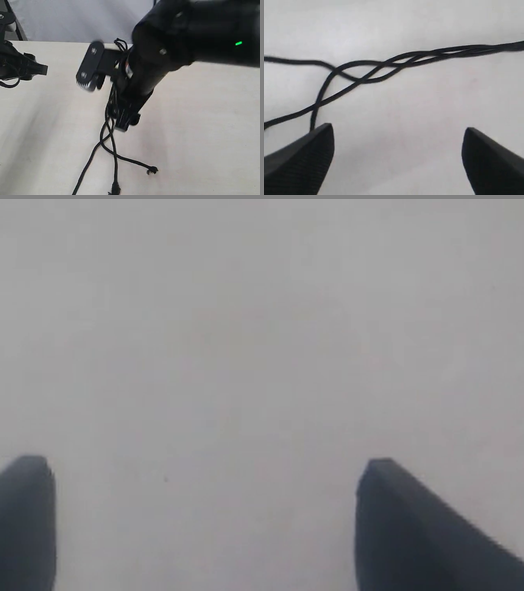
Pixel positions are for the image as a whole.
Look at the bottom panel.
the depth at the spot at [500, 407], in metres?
0.310 m.

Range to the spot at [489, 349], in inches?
12.6 in.

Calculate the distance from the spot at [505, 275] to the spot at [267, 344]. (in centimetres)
10.6 cm.

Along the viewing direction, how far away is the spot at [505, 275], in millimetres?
332 mm.

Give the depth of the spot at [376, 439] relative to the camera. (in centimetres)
30.4 cm.

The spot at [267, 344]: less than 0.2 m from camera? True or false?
False.

